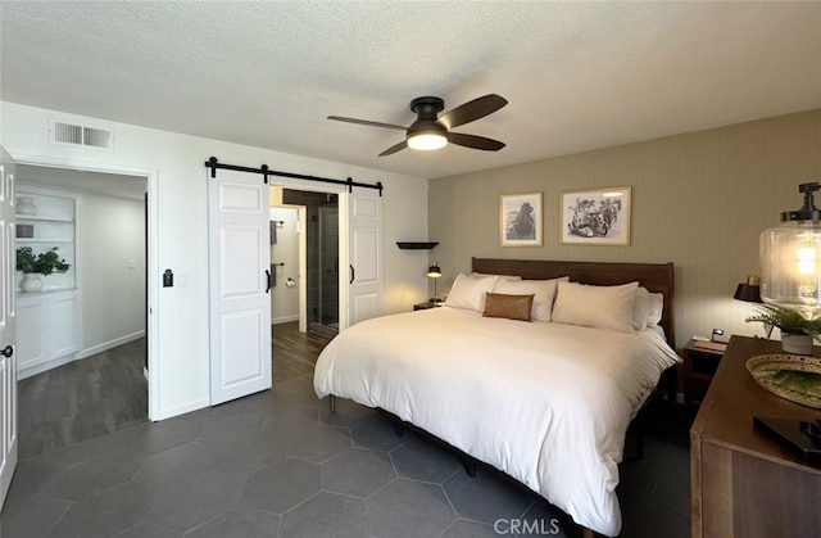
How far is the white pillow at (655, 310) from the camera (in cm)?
312.3
